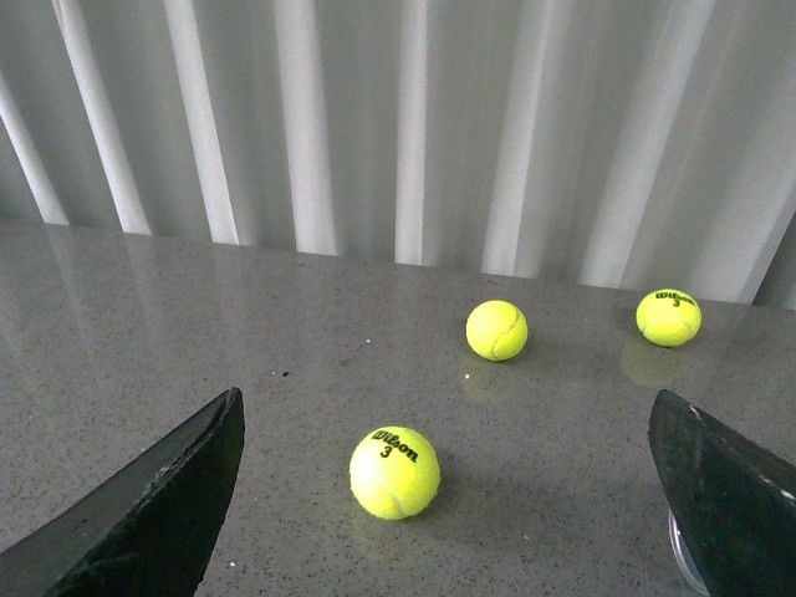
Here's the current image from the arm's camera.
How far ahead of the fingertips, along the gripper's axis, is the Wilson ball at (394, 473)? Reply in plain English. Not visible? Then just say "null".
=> 16.7 cm more.
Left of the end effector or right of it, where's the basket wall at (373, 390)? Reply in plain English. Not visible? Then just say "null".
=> null
